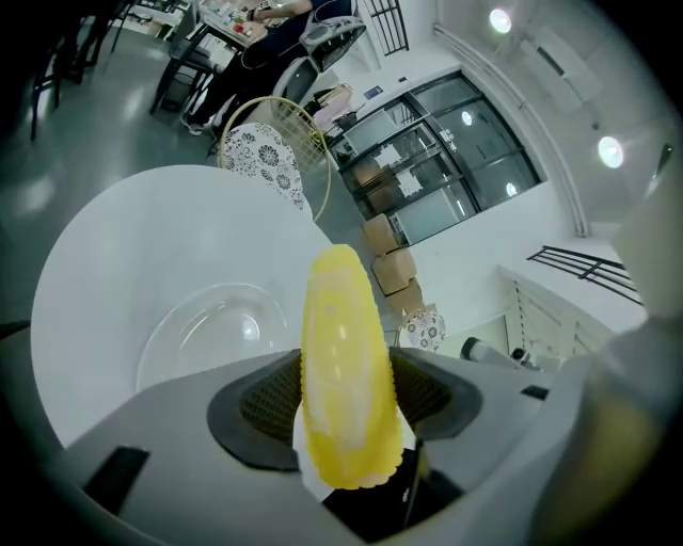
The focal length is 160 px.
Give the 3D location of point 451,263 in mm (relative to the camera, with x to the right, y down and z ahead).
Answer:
(2449, -204, 3255)

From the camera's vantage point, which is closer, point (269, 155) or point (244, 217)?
point (244, 217)

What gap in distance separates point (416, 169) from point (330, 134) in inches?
89.02

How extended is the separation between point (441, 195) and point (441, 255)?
4.807 ft

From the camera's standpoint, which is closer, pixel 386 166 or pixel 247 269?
pixel 247 269

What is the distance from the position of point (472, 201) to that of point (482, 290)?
214.5 cm

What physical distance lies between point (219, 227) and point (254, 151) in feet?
1.611

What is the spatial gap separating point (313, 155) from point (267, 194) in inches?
135.25

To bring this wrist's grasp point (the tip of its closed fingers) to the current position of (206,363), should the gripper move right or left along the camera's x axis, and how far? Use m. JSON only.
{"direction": "left", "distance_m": 0.164}

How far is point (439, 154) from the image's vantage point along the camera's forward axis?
3.029 m

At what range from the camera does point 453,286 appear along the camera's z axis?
3.321m

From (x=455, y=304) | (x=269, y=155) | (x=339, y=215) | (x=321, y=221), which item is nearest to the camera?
(x=269, y=155)

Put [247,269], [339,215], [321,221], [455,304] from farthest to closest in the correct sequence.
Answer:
[455,304] > [339,215] > [321,221] > [247,269]

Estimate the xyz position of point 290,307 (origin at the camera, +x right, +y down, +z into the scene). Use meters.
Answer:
(-0.087, 0.057, 0.253)

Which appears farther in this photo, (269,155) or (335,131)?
(335,131)

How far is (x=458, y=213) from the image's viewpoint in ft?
10.726

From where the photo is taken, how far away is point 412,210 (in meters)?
3.605

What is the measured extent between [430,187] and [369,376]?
4389 millimetres

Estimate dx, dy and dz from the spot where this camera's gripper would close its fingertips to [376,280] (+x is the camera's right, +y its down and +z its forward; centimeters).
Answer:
(59.3, 9.8, 284.8)

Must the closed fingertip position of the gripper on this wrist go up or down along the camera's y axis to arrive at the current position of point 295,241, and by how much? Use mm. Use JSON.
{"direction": "up", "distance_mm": 116}

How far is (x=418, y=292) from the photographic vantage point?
2.957 meters

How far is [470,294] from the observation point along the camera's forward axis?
3.205 m

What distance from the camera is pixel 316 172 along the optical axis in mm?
2641

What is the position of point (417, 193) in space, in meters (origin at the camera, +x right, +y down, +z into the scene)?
(1.783, -1.923, 3.463)

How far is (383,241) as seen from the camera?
3378 millimetres

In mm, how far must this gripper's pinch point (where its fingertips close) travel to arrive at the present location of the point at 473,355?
143

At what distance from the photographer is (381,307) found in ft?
9.186
